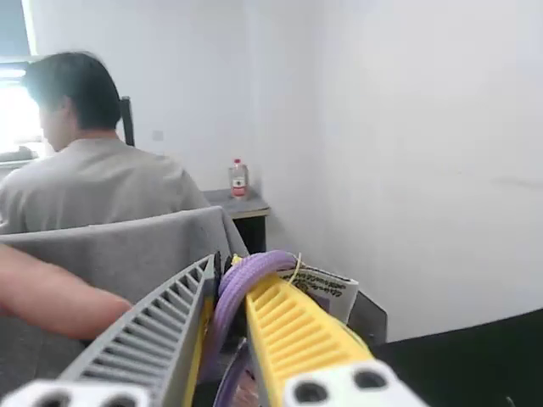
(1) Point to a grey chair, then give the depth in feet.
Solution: <128, 246>, 2.3 ft
